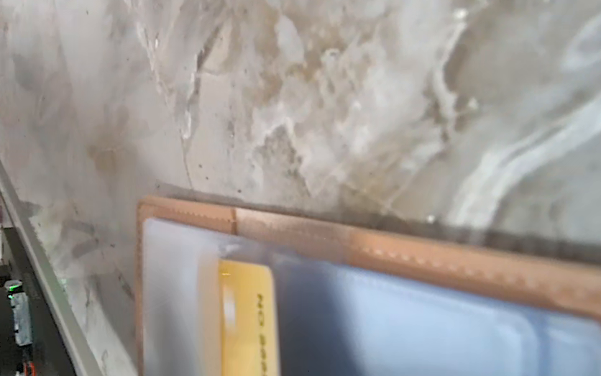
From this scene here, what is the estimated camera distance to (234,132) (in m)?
0.134

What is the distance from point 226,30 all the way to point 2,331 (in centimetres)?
28.2

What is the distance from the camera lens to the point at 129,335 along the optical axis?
7.97 inches

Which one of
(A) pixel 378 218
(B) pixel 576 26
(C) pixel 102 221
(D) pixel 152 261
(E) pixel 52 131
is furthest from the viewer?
(E) pixel 52 131

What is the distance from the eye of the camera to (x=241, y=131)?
131mm

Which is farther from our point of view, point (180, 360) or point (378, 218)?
point (180, 360)

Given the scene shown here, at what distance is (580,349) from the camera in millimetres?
67

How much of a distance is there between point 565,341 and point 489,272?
1.3 centimetres

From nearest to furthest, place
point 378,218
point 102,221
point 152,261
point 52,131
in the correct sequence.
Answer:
point 378,218 → point 152,261 → point 102,221 → point 52,131

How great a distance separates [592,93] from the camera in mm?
69

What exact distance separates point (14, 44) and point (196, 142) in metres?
0.302

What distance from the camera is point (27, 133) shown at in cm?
34.5

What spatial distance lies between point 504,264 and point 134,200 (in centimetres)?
15.2

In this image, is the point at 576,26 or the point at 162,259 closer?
the point at 576,26

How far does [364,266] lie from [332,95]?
1.36 inches

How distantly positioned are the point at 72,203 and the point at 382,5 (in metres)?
0.223

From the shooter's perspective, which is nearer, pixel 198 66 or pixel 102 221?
pixel 198 66

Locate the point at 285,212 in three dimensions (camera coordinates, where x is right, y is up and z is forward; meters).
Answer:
(-0.004, -0.006, 0.118)

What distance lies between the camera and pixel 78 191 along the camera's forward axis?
9.85 inches

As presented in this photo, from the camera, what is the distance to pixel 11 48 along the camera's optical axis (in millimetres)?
378

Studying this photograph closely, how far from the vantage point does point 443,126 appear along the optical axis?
0.086 meters

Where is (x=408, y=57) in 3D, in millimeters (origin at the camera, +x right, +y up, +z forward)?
(19, 22, 91)

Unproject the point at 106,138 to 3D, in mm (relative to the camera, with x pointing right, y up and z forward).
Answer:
(-90, 21, 214)
